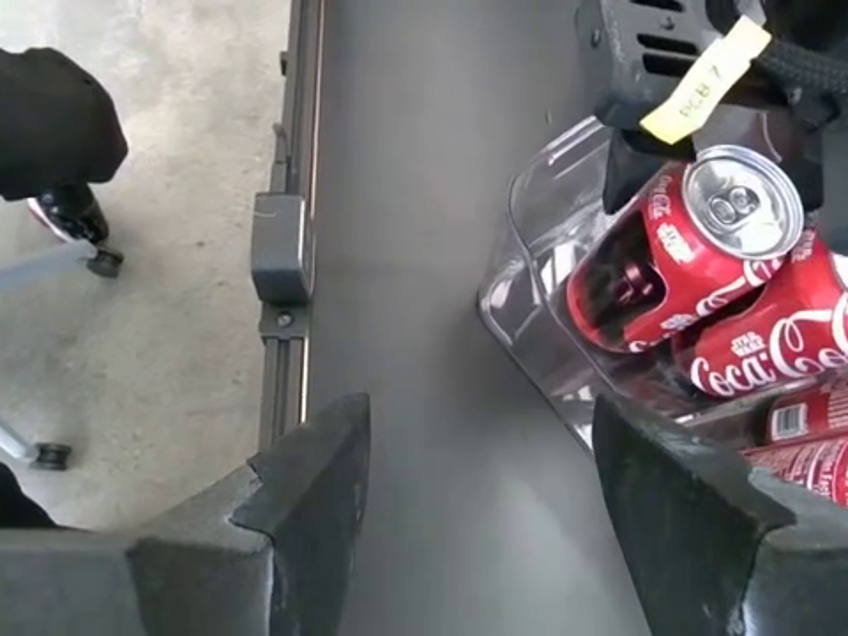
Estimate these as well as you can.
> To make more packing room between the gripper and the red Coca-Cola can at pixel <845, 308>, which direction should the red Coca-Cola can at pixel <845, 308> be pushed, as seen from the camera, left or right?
right
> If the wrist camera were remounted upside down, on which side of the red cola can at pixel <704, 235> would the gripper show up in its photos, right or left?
right
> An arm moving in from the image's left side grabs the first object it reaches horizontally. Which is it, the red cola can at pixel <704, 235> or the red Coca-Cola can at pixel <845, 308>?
the red cola can
